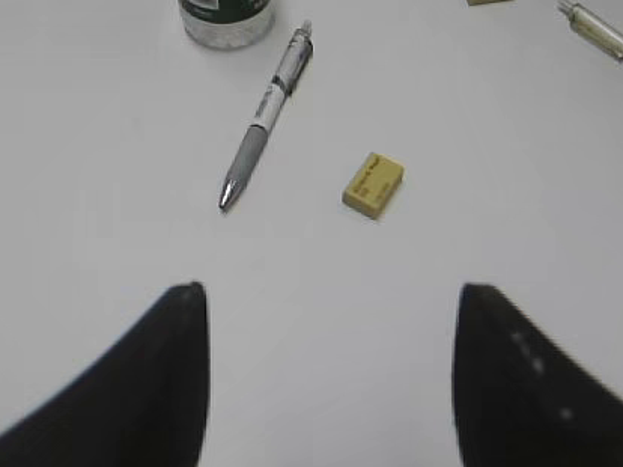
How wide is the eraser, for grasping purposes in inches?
roughly 0.9 inches
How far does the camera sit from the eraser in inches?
I'd estimate 15.8 inches.
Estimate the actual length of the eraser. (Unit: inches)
Approximately 1.4 inches.
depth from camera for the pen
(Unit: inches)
Around 16.9 inches.
